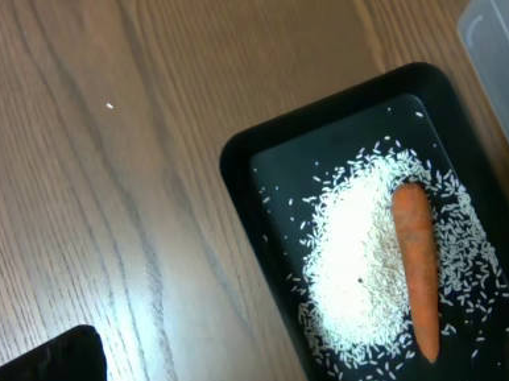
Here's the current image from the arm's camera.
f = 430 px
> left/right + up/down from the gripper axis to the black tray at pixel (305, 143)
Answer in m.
right 0.001 meters, then down 0.045 meters
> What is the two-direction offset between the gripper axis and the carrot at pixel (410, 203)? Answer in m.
right 0.082 meters, then down 0.077 meters
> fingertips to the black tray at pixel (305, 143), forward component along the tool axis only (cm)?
26.6 centimeters
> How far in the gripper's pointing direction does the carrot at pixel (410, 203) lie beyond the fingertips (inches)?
8.7 inches
